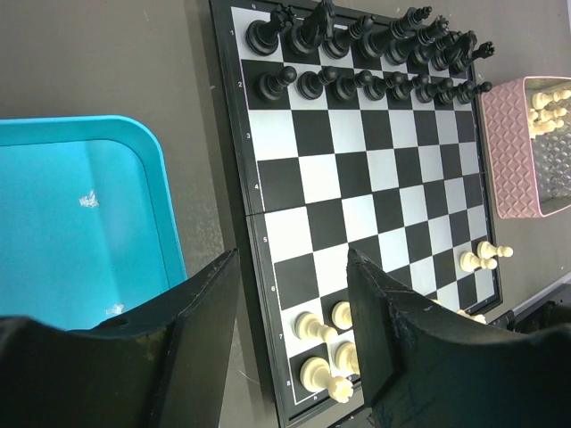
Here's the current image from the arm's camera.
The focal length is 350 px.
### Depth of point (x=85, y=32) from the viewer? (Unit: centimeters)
The depth of point (x=85, y=32) is 20.6 centimeters.

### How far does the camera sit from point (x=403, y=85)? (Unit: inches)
From the lens, point (x=403, y=85) is about 12.3 inches away.

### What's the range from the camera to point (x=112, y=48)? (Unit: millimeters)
The distance from the camera to point (x=112, y=48) is 213 millimeters.

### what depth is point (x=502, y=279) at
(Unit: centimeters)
The depth of point (x=502, y=279) is 45.8 centimeters.

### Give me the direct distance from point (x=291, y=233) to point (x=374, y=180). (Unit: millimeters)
Point (x=374, y=180) lies at a distance from point (x=291, y=233) of about 96 millimeters.

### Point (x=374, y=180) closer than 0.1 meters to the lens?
no

